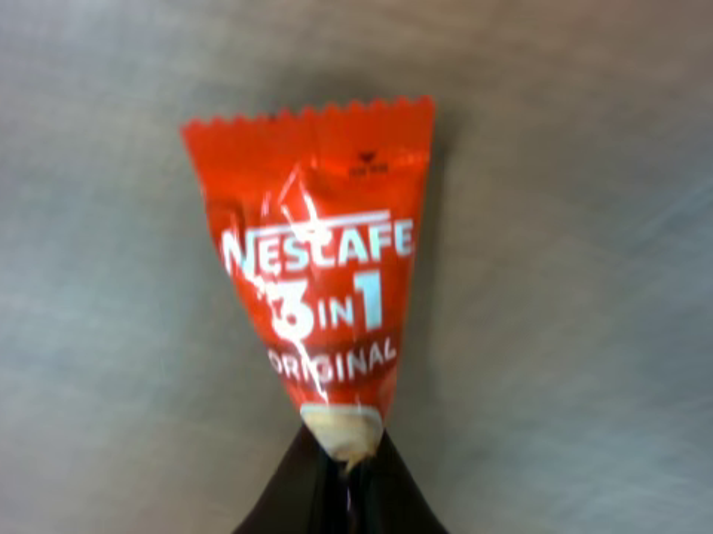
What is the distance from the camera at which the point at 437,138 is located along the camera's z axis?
0.246 feet

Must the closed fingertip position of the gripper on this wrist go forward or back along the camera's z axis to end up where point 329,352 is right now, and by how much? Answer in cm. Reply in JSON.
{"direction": "back", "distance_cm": 2.0}

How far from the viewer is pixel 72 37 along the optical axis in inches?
2.92

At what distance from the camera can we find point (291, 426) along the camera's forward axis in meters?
0.10

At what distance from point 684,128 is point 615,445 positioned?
5.9 centimetres

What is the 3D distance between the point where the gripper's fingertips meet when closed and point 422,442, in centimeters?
1.6

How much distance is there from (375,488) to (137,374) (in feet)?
0.19

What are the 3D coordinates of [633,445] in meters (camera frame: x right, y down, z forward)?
(0.053, 0.034, 0.093)

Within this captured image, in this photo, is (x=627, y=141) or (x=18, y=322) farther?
(x=18, y=322)

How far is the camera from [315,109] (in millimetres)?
75

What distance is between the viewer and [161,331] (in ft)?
0.31

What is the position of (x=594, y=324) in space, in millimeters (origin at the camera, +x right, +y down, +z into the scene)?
(41, 10, 84)

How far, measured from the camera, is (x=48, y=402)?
0.343ft

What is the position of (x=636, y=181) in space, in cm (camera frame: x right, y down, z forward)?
(4.3, -1.3, 7.4)

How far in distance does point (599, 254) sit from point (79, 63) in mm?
90

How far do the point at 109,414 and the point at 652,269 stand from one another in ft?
0.36

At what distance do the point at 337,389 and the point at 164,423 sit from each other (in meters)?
0.05

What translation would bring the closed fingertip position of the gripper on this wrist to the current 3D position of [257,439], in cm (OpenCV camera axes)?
(-1.9, 0.2, 0.7)

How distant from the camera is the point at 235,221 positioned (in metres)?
0.07

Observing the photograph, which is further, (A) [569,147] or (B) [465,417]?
(B) [465,417]

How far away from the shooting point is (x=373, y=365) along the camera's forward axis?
76 mm

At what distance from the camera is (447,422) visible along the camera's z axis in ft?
0.31

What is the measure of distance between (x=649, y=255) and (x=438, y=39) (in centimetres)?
4.8

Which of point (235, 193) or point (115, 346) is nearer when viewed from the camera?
point (235, 193)

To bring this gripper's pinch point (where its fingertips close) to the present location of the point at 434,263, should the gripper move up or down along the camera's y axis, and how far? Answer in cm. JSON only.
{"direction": "up", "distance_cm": 3.5}
